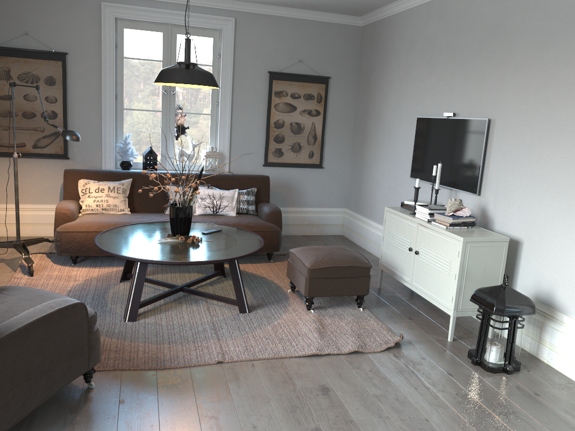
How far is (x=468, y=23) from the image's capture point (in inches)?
164

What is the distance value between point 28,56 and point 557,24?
4886 mm

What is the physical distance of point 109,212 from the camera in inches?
194

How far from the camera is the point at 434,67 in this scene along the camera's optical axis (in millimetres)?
4633

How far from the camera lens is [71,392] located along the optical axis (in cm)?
260

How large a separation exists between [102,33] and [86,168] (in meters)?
1.47

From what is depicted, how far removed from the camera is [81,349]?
8.00ft

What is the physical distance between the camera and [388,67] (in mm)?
5509

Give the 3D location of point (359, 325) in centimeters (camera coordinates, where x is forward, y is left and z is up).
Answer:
(366, -53, -83)

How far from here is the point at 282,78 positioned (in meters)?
5.97

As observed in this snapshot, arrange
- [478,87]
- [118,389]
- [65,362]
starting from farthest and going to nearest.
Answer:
[478,87], [118,389], [65,362]

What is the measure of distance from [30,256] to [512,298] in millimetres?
3844

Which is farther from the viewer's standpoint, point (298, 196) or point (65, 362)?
point (298, 196)

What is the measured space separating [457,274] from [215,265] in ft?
6.97

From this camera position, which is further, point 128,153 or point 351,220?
point 351,220

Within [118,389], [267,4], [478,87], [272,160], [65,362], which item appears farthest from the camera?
[272,160]

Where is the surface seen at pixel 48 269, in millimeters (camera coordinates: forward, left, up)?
(4392, 2108, -506)

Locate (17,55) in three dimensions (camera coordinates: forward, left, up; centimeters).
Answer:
(516, 280, 162)

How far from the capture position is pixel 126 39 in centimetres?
550

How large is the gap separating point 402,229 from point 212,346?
6.17 ft

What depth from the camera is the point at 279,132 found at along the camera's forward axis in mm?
6094

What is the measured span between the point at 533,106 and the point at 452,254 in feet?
3.84
